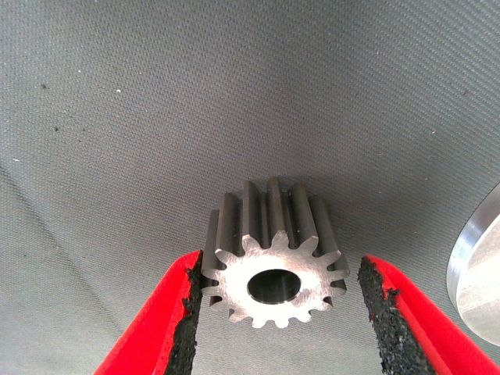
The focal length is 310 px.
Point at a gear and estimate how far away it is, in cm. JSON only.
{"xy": [275, 266], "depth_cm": 7.9}
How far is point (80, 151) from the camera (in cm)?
8.7
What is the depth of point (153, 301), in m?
0.07
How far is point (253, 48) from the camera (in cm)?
7.3
